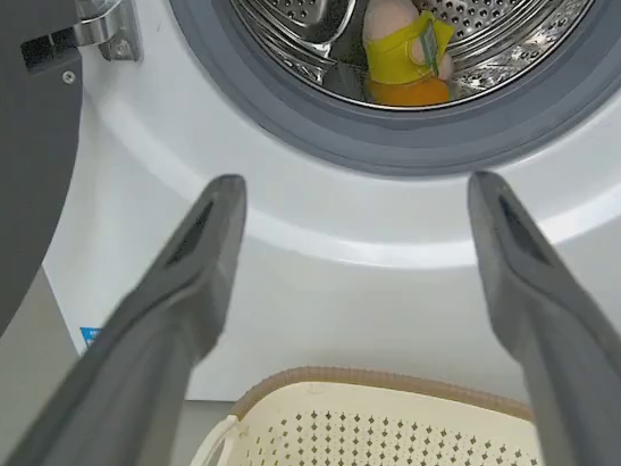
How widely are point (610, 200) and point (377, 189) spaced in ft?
0.610

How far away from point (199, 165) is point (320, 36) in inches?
14.38

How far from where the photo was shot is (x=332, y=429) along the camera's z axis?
53.0 centimetres

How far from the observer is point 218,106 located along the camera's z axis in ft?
1.346

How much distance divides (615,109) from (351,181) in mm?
207

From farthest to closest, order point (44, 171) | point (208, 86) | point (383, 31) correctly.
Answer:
point (383, 31) > point (208, 86) > point (44, 171)

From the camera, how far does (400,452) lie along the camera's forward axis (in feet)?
1.744

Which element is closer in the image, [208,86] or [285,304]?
[208,86]

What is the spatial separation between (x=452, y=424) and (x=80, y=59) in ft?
1.331

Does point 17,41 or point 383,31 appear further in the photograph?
point 383,31

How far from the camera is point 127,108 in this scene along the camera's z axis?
414mm

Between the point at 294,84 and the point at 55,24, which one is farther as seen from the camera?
the point at 294,84

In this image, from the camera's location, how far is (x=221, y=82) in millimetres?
393

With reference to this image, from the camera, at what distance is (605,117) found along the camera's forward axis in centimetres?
38.3

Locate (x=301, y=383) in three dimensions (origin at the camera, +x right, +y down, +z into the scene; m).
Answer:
(-0.008, 0.127, 0.495)

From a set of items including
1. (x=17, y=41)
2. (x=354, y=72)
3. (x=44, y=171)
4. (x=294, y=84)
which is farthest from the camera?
(x=354, y=72)

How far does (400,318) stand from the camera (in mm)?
513

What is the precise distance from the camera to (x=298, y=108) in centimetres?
41.8

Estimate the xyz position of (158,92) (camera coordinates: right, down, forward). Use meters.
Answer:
(-0.112, -0.103, 0.406)

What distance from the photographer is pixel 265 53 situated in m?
0.417

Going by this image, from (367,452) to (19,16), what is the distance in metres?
0.455

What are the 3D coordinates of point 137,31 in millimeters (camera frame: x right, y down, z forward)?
(-119, -138, 375)

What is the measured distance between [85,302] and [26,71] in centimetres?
27.1
